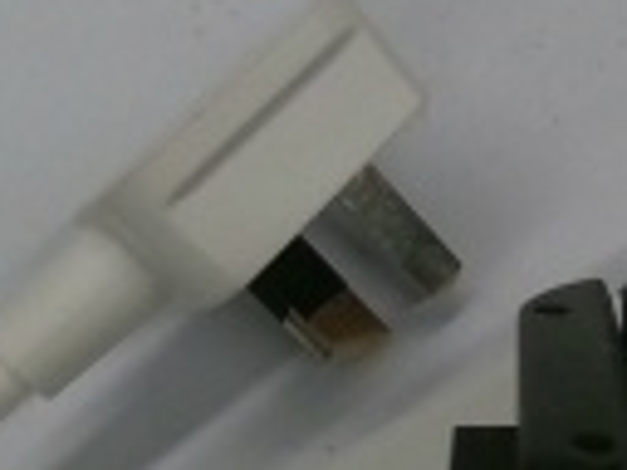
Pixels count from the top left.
Pixel x=41, y=359 is at a depth of 4.6 inches.
Of pixel x=51, y=325 and pixel x=168, y=7, nearest the camera position is pixel x=51, y=325.
Seen from the camera, pixel x=164, y=403 lies at a depth of 5.5 inches.
Pixel x=374, y=168 sits 5.2 inches from the camera.
Pixel x=168, y=301 sits 4.7 inches from the camera.
